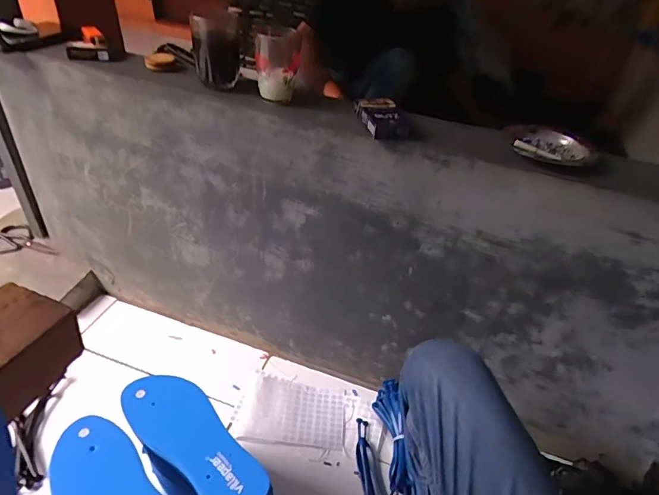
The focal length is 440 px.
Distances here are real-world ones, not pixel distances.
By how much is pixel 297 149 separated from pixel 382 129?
0.132 meters

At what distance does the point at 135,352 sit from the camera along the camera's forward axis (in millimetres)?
915

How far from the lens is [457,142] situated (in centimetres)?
58.0

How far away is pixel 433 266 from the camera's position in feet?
2.206

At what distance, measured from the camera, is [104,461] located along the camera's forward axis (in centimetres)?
53.1

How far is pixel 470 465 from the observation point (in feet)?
1.489

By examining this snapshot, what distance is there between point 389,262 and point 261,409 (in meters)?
0.374

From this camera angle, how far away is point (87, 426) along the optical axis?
0.561 m

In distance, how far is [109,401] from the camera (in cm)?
82.6

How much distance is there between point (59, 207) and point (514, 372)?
36.23 inches

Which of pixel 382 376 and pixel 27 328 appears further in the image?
pixel 382 376

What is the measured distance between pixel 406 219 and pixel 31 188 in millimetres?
782

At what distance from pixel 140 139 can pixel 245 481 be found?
54.6 centimetres

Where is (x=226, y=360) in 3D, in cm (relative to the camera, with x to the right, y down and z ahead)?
(-21.3, 23.2, 91.4)

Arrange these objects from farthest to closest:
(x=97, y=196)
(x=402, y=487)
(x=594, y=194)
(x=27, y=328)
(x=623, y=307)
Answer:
1. (x=97, y=196)
2. (x=402, y=487)
3. (x=623, y=307)
4. (x=594, y=194)
5. (x=27, y=328)

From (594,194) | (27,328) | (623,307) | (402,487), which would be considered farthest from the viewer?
(402,487)

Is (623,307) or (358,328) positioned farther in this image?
(358,328)

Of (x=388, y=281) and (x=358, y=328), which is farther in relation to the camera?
(x=358, y=328)

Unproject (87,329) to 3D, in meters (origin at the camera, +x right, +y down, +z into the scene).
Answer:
(-0.522, 0.177, 0.955)

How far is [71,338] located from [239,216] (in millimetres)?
496

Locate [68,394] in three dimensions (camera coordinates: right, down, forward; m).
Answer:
(-0.492, 0.277, 0.835)

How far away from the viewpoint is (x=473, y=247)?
0.625 m

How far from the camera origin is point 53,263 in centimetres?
100.4
